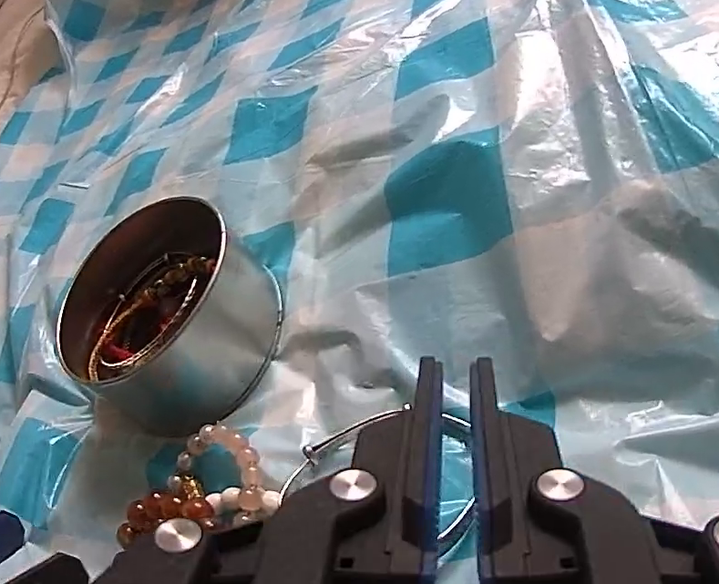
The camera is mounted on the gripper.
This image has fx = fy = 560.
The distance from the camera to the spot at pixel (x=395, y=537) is 8 centimeters.
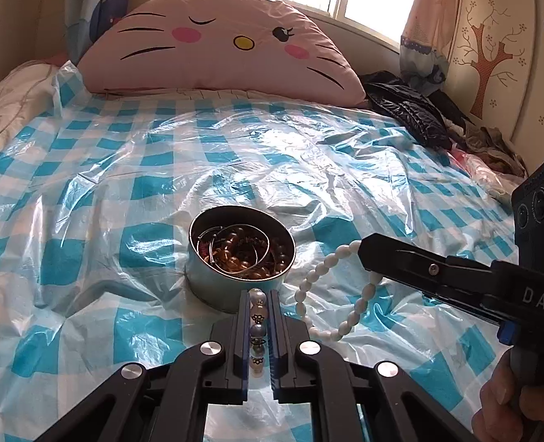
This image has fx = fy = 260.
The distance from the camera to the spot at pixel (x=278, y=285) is 22 centimeters.
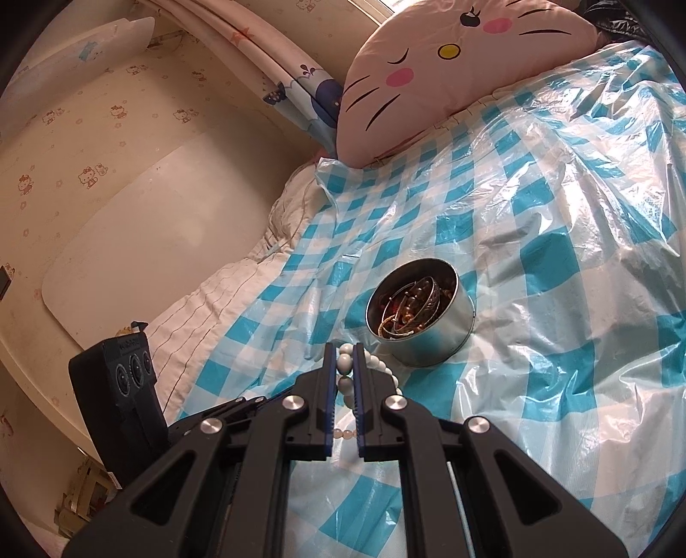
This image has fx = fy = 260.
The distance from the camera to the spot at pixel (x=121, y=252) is 63 centimeters.
